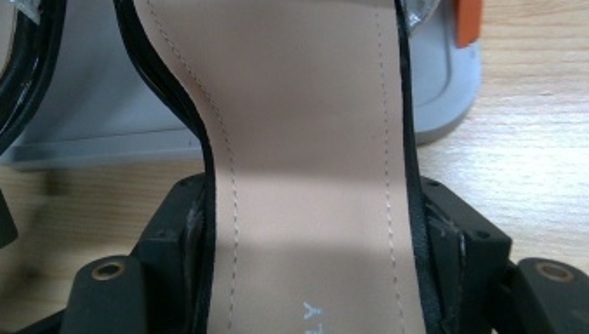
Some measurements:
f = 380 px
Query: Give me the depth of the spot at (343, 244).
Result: Around 3.0 inches.
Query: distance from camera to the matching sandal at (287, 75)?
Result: Around 3.3 inches.
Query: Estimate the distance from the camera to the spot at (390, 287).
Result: Around 2.9 inches.
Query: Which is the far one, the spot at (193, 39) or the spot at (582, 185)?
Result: The spot at (582, 185).
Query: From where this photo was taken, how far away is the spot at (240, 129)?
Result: Around 3.3 inches.
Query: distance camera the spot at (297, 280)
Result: Around 2.9 inches.
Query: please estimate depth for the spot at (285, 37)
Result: Around 3.3 inches.
